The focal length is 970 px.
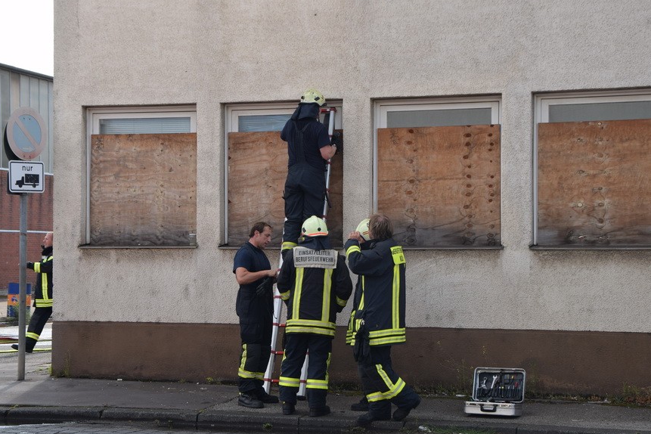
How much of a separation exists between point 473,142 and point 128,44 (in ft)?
14.3

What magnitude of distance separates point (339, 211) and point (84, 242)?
326 cm

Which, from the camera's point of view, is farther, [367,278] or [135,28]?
[135,28]

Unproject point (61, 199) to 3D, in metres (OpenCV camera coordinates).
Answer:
(-3.28, -0.22, 12.03)

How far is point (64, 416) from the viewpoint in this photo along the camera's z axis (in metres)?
9.65

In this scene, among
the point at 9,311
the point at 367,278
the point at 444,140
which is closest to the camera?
the point at 367,278

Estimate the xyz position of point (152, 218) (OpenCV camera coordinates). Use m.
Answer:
(-2.14, 0.01, 11.94)

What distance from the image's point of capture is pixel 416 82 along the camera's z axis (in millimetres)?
11030

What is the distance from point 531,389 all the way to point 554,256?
146 cm

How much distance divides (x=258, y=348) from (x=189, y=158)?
2.88 m

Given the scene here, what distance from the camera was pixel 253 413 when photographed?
9.46 metres

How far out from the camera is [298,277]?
9.46 metres

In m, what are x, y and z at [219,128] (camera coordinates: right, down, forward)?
(-1.26, -1.05, 11.59)

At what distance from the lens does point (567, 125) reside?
10739 millimetres

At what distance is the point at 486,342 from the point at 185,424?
135 inches

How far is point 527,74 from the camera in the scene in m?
10.7

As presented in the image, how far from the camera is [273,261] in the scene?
11361 mm

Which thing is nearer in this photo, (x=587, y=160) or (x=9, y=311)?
(x=587, y=160)

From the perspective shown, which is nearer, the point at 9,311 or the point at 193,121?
the point at 193,121

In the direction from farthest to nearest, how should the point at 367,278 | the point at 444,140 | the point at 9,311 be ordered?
the point at 9,311 → the point at 444,140 → the point at 367,278

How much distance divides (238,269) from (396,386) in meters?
2.14

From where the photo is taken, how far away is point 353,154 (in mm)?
11188

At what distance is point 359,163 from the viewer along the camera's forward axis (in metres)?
11.2
